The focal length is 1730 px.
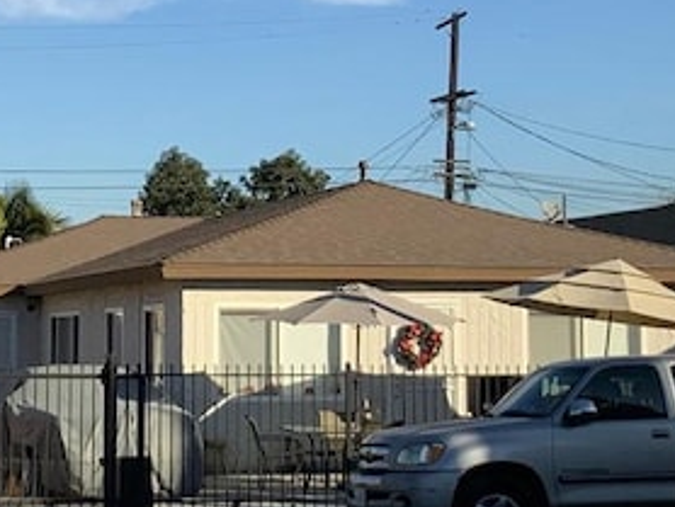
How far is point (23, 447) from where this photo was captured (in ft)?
66.9

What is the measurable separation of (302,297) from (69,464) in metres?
6.33

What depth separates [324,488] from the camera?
21.1 m

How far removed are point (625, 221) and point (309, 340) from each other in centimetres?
2266

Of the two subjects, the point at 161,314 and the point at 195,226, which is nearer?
the point at 161,314

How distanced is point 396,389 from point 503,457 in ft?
29.7

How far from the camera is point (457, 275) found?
25.5 m

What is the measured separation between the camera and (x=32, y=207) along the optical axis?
177 ft

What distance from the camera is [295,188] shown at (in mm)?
69902

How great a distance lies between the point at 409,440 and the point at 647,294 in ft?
20.9

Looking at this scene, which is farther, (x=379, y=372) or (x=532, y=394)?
(x=379, y=372)

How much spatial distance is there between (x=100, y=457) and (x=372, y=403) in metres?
5.56

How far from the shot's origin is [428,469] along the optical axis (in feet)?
50.4

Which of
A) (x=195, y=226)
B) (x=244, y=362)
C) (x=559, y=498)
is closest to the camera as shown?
(x=559, y=498)

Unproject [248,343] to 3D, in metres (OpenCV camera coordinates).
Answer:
(-1.28, 1.29, 24.92)

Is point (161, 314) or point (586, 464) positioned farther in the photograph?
point (161, 314)

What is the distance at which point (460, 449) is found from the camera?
1534 cm

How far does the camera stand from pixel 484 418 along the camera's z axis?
16.3m

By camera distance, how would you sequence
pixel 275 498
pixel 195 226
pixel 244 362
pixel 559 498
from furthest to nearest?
pixel 195 226, pixel 244 362, pixel 275 498, pixel 559 498

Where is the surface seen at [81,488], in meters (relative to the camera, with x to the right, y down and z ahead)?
(-2.92, 2.68, 19.64)

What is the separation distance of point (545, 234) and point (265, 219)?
14.8ft

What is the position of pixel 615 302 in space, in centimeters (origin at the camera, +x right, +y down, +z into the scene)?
(328, 57, 2068)

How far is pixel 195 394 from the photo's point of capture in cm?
2372
